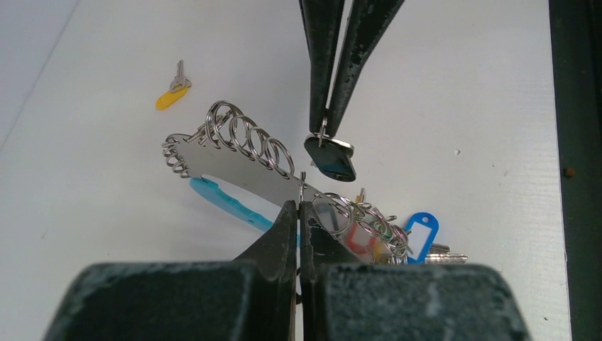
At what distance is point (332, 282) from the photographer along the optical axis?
0.03 m

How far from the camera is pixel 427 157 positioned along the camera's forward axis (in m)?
0.26

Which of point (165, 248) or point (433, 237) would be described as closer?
point (433, 237)

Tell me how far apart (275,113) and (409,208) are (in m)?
0.17

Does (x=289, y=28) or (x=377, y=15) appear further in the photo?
(x=289, y=28)

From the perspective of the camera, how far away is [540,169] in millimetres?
231

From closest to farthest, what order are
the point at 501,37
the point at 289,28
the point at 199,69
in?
the point at 501,37, the point at 289,28, the point at 199,69

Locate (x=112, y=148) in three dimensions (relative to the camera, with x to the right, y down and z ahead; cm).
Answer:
(-24.2, -3.1, 38.6)

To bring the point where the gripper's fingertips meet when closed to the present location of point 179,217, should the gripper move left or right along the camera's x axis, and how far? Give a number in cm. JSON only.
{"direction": "left", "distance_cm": 12.6}

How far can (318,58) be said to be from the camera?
0.11 meters

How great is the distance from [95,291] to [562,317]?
0.27m

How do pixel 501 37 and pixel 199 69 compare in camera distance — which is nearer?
pixel 501 37

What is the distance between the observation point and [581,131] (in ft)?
0.79

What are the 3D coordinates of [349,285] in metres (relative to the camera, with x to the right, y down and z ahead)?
(0.005, 0.012, 0.033)

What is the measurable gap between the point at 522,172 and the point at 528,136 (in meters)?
0.03

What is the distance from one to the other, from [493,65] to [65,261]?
487 mm

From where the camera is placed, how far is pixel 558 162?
229 millimetres

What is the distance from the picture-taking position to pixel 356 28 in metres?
0.10

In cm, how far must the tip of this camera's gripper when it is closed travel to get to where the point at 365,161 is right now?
14.2

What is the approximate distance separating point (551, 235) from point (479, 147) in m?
0.08

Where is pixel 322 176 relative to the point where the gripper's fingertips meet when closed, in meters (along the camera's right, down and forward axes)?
(0.020, -0.014, 0.134)

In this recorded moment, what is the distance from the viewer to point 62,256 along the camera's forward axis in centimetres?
34.9

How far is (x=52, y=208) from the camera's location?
0.38 metres

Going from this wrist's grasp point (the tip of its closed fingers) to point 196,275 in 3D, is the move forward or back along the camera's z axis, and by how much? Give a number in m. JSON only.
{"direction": "back", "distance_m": 0.116}

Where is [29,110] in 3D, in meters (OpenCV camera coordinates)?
(-0.424, -0.097, 0.468)

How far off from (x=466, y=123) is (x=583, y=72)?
4.14 inches

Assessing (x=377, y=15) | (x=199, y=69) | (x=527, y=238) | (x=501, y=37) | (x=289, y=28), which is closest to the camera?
(x=377, y=15)
